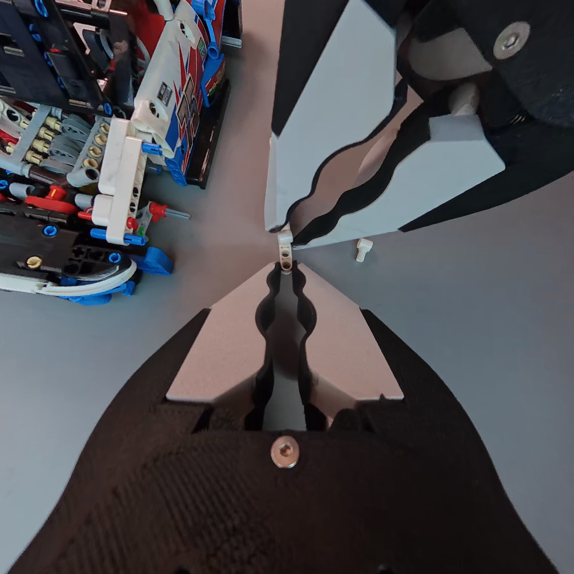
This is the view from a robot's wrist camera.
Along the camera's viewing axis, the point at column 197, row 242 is 16 cm out.
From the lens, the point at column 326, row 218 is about 13 cm away.
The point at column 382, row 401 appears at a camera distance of 6 cm.
